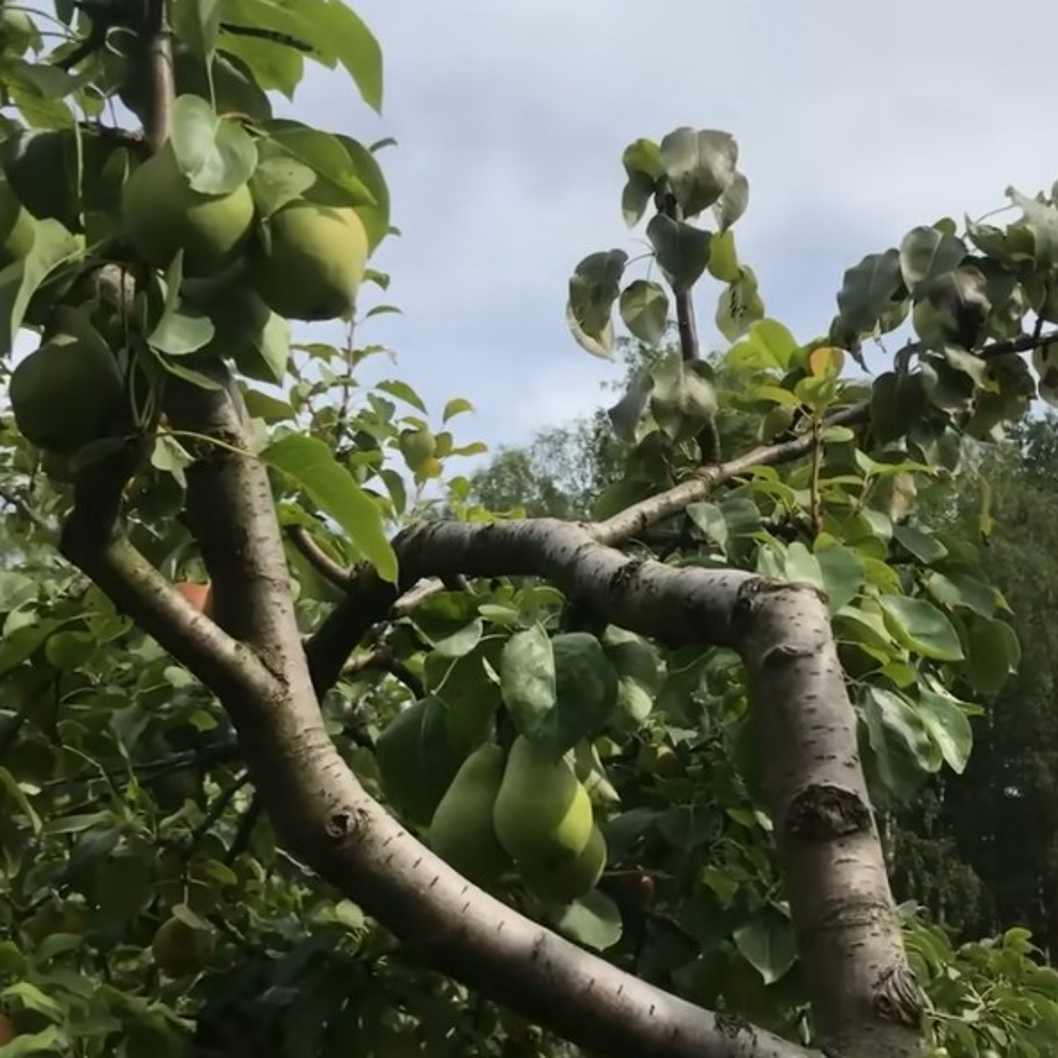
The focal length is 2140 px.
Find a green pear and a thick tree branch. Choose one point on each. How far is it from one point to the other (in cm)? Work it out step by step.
Green pear: pixel (472, 817), depth ≈ 123.2 cm
Thick tree branch: pixel (785, 730), depth ≈ 106.1 cm
Difference in the image plane ≈ 18.6 cm
Depth difference = 123.2 − 106.1 = 17.1 cm
Straight-line distance = √(difference in the image plane² + depth difference²) = √(18.6² + 17.1²) = 25.3 cm
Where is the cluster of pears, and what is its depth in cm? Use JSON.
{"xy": [154, 238], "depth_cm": 105.4}
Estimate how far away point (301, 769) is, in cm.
114.5
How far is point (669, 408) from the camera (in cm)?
156.4
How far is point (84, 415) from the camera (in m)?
1.092
